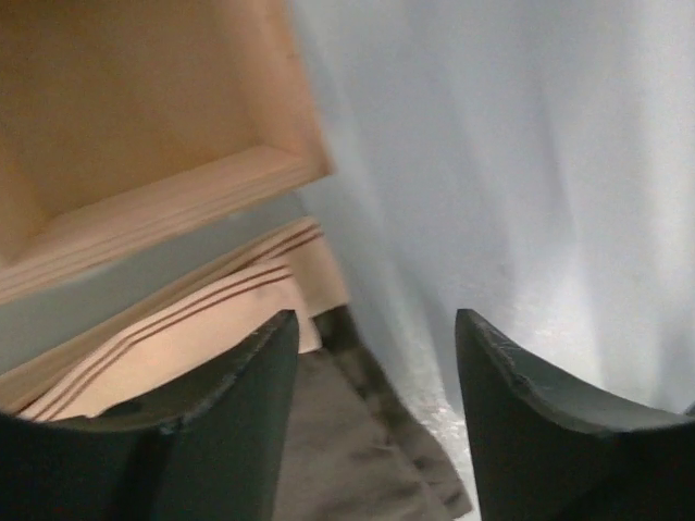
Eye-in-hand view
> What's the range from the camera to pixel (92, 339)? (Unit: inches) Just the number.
6.6
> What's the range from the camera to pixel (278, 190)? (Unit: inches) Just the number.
4.9
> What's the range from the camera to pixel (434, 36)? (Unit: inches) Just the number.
7.1
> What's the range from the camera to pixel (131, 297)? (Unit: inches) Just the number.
6.7
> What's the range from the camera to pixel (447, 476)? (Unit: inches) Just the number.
10.1
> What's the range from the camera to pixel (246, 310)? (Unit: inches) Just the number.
6.7
